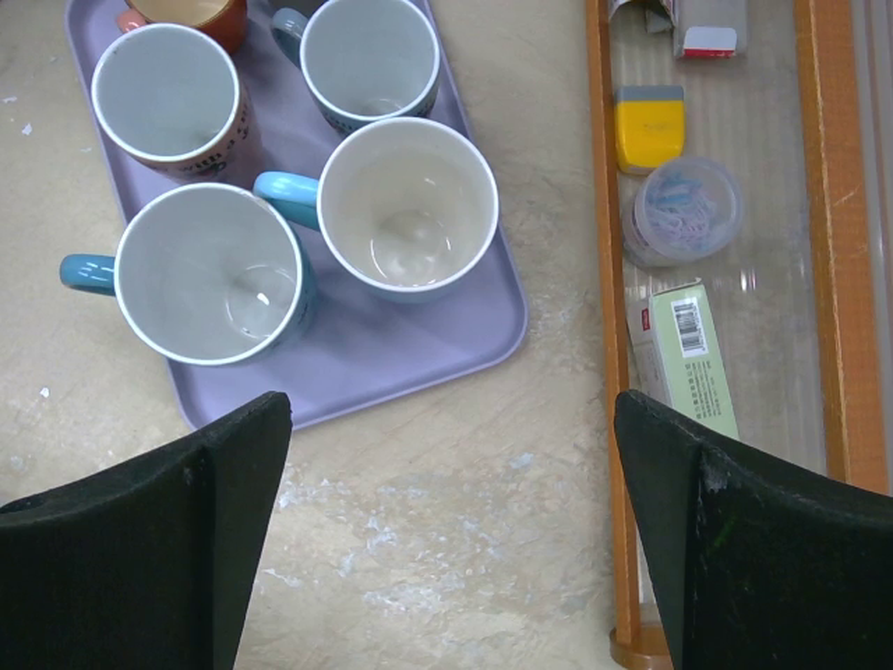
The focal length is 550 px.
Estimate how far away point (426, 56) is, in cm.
28.5
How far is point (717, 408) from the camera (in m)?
0.302
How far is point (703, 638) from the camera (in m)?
0.097
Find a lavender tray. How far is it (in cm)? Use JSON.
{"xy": [370, 352], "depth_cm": 34.6}
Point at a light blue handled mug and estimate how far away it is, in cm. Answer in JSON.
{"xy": [209, 278], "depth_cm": 30.2}
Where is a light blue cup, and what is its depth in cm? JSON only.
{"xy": [367, 55], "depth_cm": 30.2}
